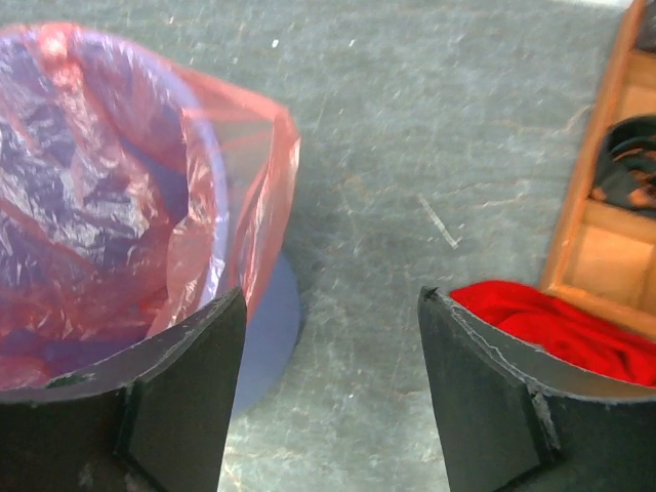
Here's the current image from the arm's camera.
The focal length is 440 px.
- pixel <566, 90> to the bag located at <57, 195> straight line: 49.3 centimeters
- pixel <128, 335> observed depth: 33.6 centimeters
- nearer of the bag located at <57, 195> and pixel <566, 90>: the bag located at <57, 195>
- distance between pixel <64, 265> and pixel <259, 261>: 18.1 centimeters
